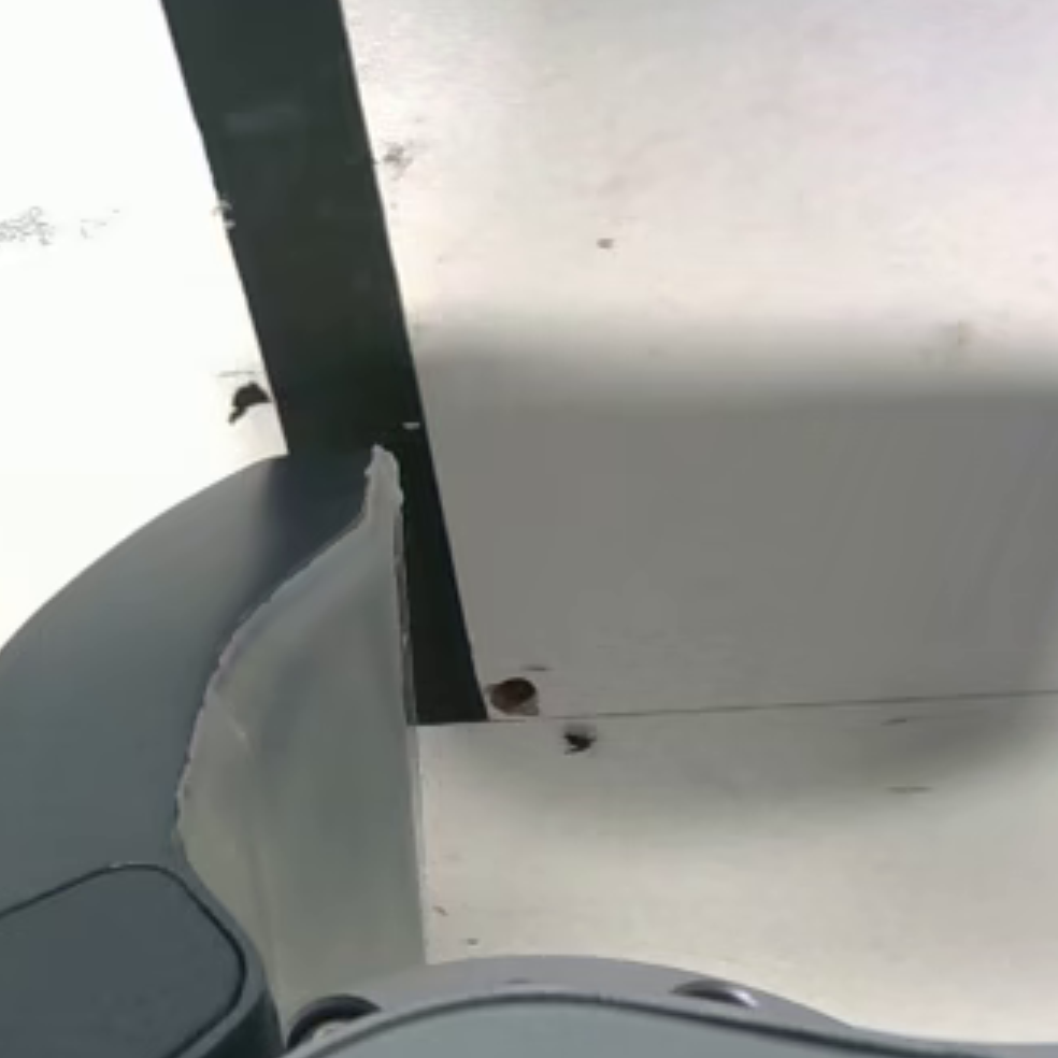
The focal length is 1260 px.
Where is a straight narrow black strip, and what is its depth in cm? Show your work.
Pixel: (298, 195)
Endpoints: (241, 276), (387, 236)
Size in the image = √((387 − 241)² + (276 − 236)²) = 151 px
Actual size ≈ 1.9 cm
Depth = focal length × actual size ÷ size in the image = 1260 × 1.9 ÷ 151 = 15.9 cm
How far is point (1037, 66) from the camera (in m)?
0.14
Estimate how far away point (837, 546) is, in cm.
17.7
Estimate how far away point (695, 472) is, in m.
0.17
